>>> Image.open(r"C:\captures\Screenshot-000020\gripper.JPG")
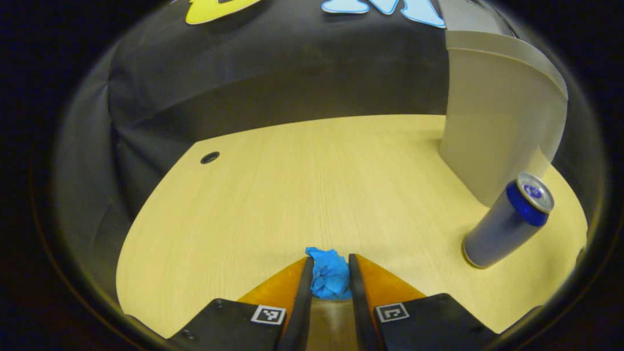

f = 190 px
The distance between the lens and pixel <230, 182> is 32 cm.
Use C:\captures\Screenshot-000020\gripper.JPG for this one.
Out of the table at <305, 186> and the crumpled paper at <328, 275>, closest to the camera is the crumpled paper.
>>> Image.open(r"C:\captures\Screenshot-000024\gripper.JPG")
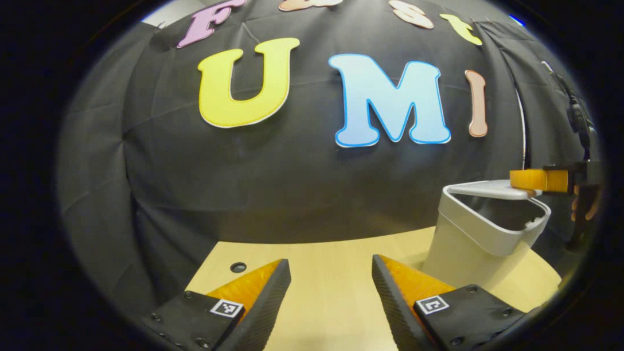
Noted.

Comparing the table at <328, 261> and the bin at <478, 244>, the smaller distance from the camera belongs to the bin.
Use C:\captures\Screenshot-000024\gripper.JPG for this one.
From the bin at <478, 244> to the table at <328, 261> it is 43 cm.
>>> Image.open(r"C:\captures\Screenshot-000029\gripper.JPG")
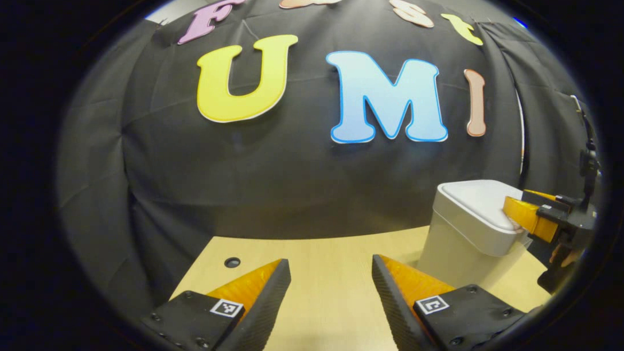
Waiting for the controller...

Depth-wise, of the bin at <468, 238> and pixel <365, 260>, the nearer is the bin at <468, 238>.
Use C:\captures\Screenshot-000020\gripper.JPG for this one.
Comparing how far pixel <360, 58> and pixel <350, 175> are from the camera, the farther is pixel <360, 58>.
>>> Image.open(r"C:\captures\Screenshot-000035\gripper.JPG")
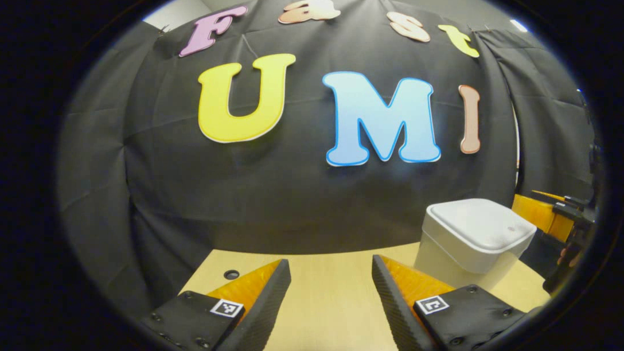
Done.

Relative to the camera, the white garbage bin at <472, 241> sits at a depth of 18 cm.
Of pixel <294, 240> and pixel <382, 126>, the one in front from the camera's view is pixel <382, 126>.
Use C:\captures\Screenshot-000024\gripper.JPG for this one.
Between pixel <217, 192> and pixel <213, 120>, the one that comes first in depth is pixel <213, 120>.
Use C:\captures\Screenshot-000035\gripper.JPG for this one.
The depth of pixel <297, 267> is 54 cm.
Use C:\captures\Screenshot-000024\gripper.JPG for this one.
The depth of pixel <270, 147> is 51 cm.
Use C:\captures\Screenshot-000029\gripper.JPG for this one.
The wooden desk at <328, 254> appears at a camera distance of 53 cm.
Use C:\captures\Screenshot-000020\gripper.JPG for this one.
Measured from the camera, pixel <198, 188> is 31 cm away.
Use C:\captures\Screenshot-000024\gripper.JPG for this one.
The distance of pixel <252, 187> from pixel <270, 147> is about 15 cm.
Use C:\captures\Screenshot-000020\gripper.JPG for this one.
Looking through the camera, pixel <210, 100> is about 45 cm away.
